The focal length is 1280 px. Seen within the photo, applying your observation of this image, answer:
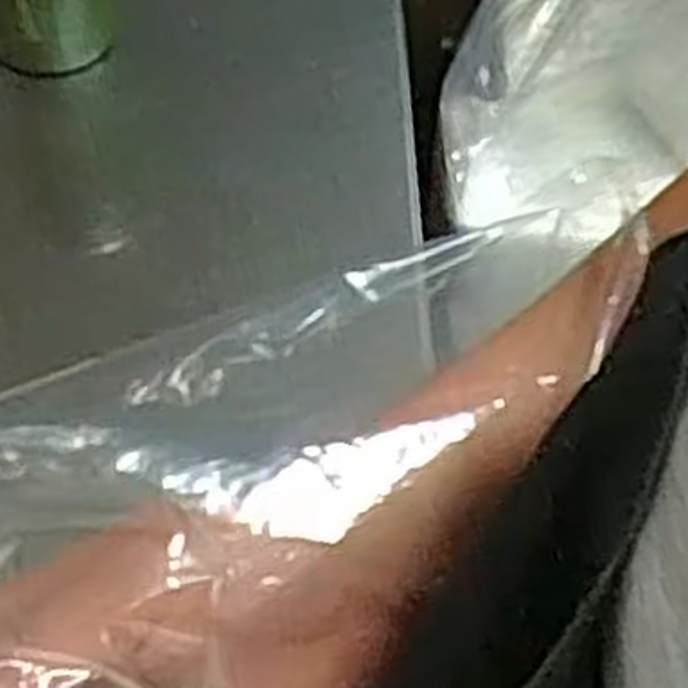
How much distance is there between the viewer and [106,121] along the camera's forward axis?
2.431ft

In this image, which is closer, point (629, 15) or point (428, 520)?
point (428, 520)

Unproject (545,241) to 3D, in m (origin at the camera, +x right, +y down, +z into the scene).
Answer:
(0.131, -0.066, 0.830)

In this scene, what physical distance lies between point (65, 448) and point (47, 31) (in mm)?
400

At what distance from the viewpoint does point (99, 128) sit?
2.440 feet

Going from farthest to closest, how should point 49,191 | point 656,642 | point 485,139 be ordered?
point 485,139
point 49,191
point 656,642

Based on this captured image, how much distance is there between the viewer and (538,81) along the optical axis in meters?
0.833

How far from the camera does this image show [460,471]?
0.308 metres

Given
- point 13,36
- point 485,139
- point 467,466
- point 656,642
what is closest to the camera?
point 656,642

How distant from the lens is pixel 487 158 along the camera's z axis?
846 millimetres

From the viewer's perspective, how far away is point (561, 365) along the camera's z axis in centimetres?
33.2

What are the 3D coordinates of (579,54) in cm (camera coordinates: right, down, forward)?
(15.0, -18.5, 81.8)

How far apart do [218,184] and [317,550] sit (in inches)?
21.07

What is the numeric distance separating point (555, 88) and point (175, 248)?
26.8cm

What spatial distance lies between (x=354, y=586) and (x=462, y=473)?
0.124 feet

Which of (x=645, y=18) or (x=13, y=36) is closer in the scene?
(x=13, y=36)

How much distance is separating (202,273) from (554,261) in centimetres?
23.2

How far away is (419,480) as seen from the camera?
11.88 inches

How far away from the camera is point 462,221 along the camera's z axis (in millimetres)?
836

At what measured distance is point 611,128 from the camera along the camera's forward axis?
83.6 centimetres

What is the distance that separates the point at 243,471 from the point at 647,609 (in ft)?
0.541

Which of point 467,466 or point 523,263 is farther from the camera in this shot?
point 523,263

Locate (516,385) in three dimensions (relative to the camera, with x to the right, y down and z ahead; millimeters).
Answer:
(44, 11, 329)
